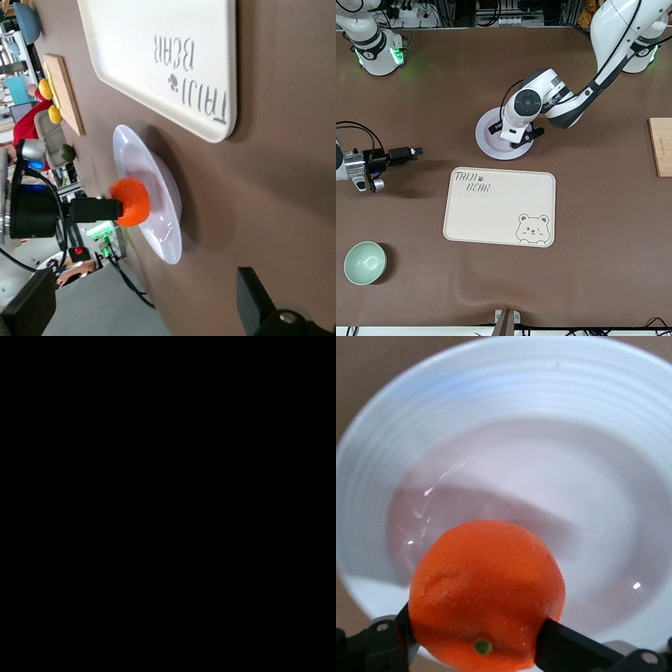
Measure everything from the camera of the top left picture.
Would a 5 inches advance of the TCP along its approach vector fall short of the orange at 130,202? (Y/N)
Y
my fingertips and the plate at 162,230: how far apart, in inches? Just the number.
12.8
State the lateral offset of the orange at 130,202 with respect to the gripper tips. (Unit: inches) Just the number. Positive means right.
-1.6
